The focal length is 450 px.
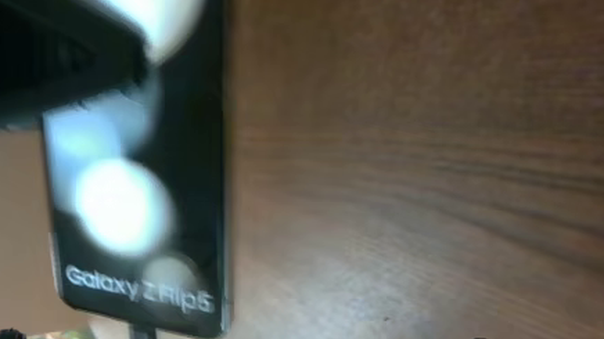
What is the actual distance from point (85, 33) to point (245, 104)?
0.173m

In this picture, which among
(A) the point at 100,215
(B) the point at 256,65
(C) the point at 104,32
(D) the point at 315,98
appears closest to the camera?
(C) the point at 104,32

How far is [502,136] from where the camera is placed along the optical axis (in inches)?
6.44

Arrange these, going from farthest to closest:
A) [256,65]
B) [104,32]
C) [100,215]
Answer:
[256,65]
[100,215]
[104,32]

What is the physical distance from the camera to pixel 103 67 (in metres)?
0.131

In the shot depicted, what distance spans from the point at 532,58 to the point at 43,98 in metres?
0.156

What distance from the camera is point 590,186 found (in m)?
0.142

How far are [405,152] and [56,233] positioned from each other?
143mm

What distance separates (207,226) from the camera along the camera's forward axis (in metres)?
0.141

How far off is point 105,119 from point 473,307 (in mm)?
148

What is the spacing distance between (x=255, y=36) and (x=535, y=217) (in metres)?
0.197

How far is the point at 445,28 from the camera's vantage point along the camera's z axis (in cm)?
18.0

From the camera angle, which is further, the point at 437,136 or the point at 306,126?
the point at 306,126

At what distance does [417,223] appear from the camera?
0.630ft

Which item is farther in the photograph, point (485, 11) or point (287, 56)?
point (287, 56)

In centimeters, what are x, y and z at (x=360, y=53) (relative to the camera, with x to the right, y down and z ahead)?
(2.6, -5.4, 21.5)

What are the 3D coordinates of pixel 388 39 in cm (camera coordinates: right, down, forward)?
(3.7, -5.6, 20.2)

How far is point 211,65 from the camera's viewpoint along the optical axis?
13.3 centimetres

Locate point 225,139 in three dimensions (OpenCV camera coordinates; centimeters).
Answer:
(-2.4, -0.9, 13.6)

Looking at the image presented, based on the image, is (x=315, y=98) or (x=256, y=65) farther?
(x=256, y=65)

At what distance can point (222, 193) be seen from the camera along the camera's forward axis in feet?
0.456

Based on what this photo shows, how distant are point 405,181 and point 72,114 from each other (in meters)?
0.134

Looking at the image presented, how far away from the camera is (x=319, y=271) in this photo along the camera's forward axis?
0.244 meters
